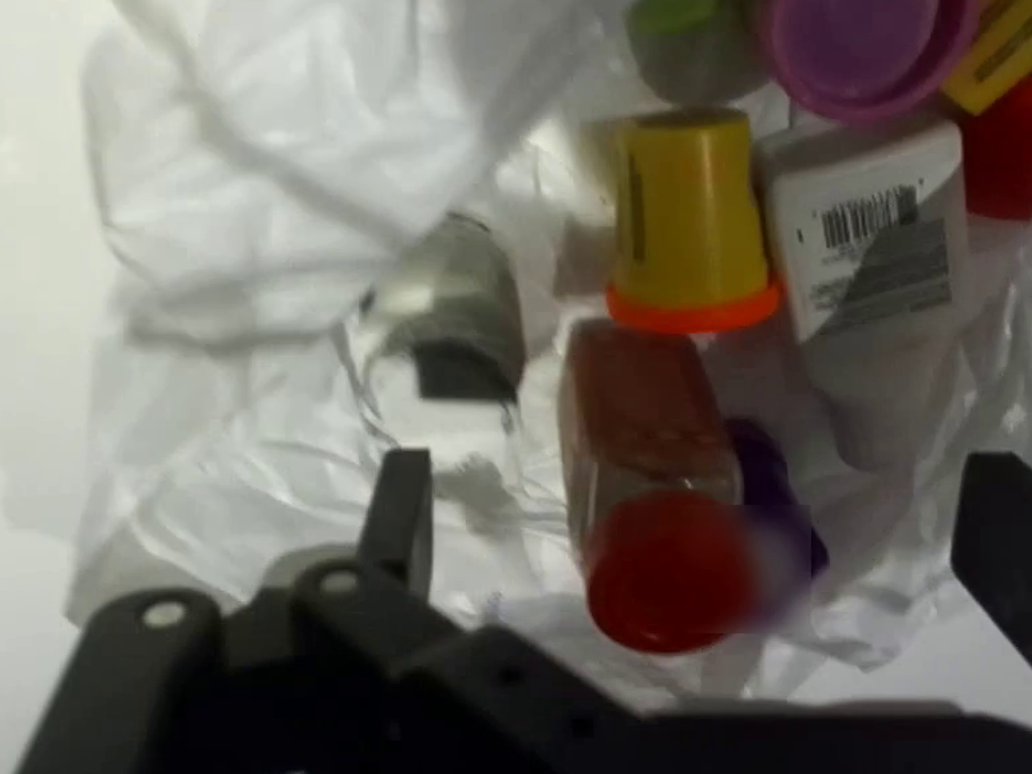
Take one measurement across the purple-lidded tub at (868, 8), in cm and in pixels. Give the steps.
Physical size ≈ 5.1 cm
Edges: (759, 10), (977, 10)
Size in the image = 977 - 759 = 218 px
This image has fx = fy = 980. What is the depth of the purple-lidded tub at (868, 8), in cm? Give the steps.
Distance = focal length * physical size / size in the image = 980 * 5.1 / 218 = 22.9 cm
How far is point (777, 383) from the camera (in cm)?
32.8
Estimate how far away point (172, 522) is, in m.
0.27
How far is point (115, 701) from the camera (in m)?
0.09
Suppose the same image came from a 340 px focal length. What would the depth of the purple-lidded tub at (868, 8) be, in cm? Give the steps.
Distance = focal length * physical size / size in the image = 340 * 5.1 / 218 = 8.0 cm
